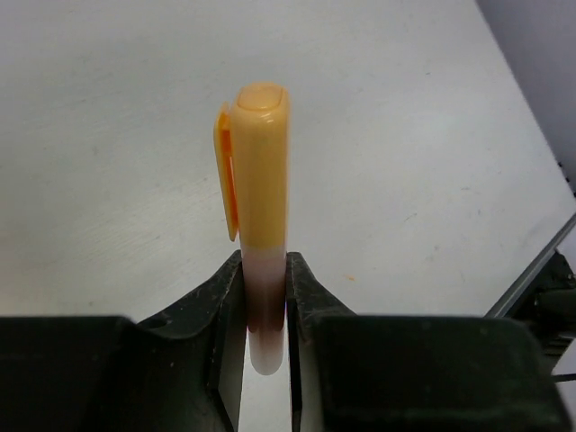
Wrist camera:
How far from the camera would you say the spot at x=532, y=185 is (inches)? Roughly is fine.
Around 21 in.
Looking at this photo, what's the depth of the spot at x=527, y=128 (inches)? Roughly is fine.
Around 22 in.
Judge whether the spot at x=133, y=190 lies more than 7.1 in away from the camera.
Yes.
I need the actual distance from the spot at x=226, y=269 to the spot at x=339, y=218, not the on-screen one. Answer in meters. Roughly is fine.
Around 0.26 m.
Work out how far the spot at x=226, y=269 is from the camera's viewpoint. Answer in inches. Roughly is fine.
Around 5 in.
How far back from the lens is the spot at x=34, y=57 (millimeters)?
Around 270 mm.
